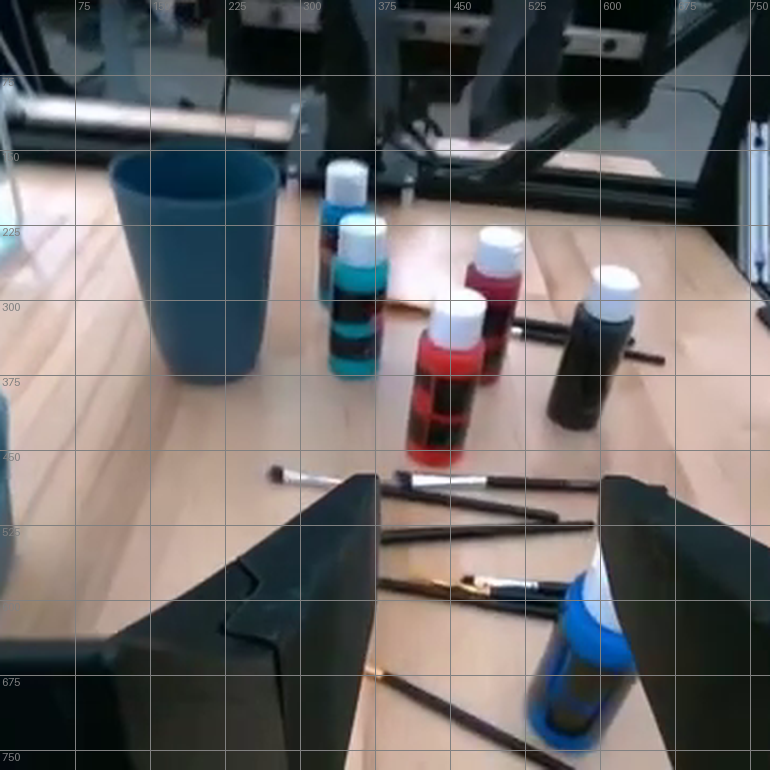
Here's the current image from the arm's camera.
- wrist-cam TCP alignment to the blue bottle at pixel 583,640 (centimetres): 4.0 right; 10.0 down
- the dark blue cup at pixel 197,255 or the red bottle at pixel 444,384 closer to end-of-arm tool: red bottle
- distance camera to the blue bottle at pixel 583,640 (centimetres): 22.8
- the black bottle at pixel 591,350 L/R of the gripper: right
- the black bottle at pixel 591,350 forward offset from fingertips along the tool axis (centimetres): 27.5
